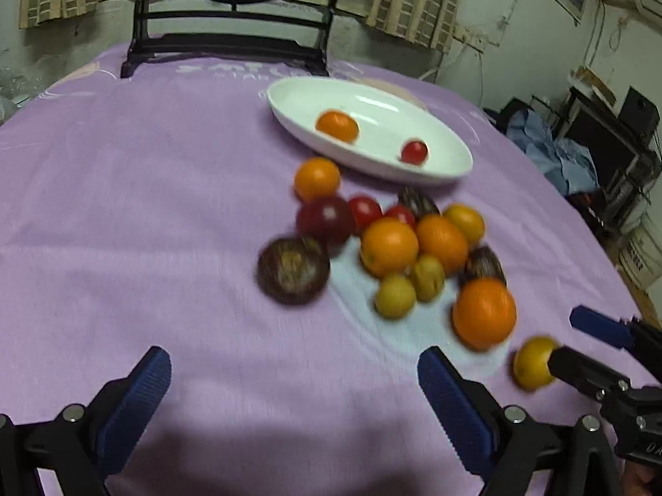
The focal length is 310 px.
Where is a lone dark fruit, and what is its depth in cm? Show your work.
Position in the image: (293, 270)
Edge pixels: (256, 270), (329, 270)
Size in pixels = 329 − 256 = 73 px
True size ≈ 4.1 cm
Distance from the camera = focal length × true size / size in pixels = 310 × 4.1 / 73 = 17.4 cm
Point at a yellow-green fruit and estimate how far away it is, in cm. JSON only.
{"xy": [531, 362], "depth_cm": 14.9}
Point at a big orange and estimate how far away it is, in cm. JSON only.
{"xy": [484, 313], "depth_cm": 16.0}
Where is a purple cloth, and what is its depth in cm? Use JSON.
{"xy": [90, 242], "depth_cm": 17.3}
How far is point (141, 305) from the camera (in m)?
0.155
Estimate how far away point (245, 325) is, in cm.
16.1
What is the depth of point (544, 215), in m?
0.332
